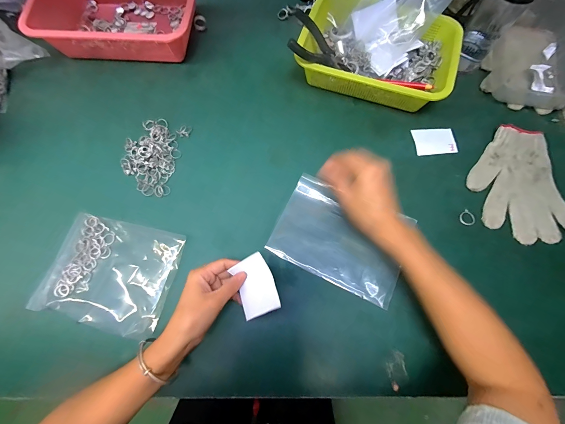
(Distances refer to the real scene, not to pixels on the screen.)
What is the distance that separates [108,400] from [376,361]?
1.083 feet

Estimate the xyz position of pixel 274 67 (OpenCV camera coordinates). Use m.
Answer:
(-0.016, -0.295, 0.550)

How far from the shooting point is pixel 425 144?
49.2 cm

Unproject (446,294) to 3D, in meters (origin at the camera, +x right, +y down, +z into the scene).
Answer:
(0.176, 0.088, 0.294)

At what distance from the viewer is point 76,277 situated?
1.339 ft

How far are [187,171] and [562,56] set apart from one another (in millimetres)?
748

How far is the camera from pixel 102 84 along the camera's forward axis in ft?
1.720

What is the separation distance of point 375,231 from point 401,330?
16.8 cm

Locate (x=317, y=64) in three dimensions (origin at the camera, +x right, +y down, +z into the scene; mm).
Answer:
(60, -251, 460)

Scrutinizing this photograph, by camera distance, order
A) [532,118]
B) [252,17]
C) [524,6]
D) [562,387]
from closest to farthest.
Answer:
[562,387], [524,6], [532,118], [252,17]

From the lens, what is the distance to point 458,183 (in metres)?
0.467

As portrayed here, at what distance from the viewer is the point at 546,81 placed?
0.514 m

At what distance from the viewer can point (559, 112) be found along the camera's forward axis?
1.711ft

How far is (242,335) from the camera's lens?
0.390 metres

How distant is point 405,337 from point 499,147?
1.216ft

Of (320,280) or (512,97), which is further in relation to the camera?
(512,97)

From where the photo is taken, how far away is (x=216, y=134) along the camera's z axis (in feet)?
1.627

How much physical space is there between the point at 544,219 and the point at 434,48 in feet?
1.162

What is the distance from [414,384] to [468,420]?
0.115 m

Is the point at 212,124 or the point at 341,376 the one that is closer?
the point at 341,376

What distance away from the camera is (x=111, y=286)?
39.2cm

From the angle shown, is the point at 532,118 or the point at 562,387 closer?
the point at 562,387

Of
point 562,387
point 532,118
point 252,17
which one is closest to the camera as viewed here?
point 562,387
